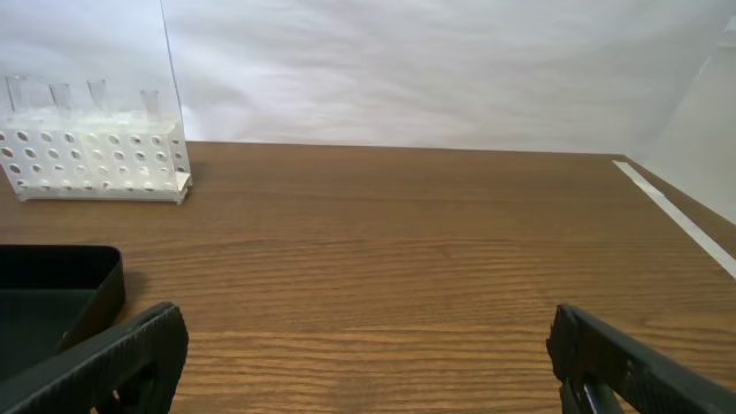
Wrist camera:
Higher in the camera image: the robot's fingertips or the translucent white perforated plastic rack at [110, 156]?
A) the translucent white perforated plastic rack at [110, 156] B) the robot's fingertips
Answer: A) the translucent white perforated plastic rack at [110, 156]
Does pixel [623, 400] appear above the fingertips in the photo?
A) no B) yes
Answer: A) no
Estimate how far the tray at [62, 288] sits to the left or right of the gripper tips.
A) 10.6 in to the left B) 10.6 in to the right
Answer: A) 10.6 in to the left
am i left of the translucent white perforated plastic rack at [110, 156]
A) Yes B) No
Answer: B) No
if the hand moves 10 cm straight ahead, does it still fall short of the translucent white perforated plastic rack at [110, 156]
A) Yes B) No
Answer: A) Yes
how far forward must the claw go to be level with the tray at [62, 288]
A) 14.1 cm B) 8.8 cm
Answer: A) 14.1 cm
